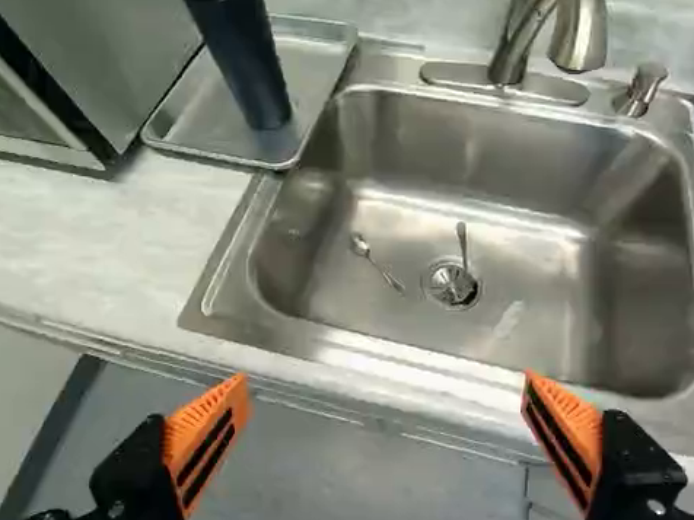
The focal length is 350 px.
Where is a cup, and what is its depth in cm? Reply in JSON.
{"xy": [228, 15], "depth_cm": 37.3}
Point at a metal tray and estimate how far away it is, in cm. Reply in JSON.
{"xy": [199, 121], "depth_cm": 53.0}
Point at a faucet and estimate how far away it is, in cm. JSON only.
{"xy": [578, 5], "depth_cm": 29.7}
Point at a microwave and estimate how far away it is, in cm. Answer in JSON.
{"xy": [45, 47], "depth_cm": 34.4}
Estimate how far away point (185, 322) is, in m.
0.40
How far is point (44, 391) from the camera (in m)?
1.11
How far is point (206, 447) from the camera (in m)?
0.14
